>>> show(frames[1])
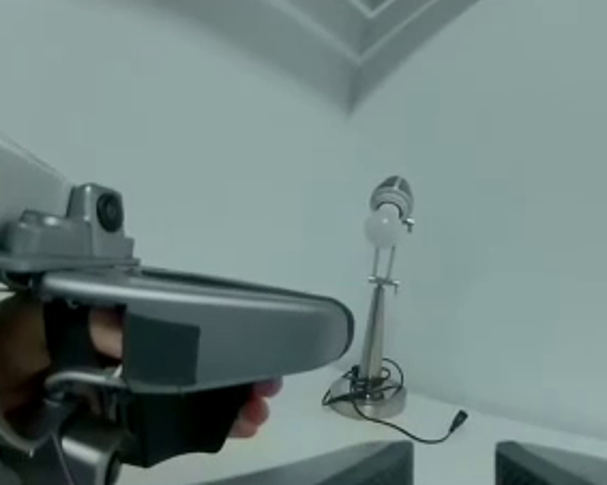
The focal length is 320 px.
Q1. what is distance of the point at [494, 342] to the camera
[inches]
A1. 20.6

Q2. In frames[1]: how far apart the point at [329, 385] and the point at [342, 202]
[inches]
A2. 18.6

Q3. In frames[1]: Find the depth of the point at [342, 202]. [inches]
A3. 35.2

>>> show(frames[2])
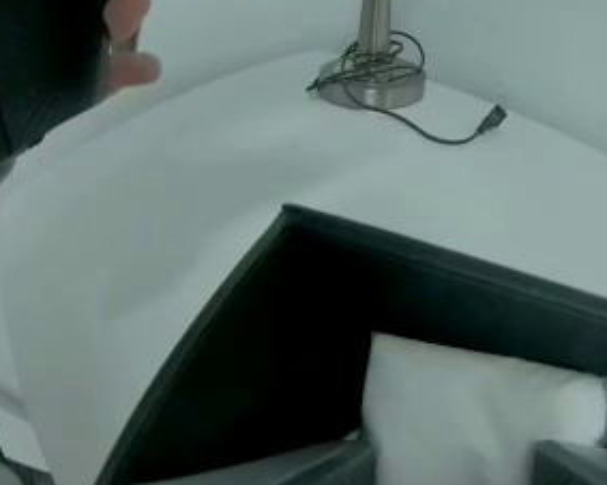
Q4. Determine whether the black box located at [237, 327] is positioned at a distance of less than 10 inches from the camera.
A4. yes

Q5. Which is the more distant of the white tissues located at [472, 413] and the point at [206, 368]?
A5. point at [206, 368]

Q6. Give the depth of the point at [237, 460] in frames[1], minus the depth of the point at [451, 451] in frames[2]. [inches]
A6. 12.9

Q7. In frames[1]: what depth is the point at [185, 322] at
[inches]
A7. 3.9

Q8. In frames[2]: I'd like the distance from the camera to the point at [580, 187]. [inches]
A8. 10.0

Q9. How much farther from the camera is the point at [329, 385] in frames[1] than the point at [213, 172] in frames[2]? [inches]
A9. 12.4

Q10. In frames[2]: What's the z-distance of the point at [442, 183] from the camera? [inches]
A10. 11.3

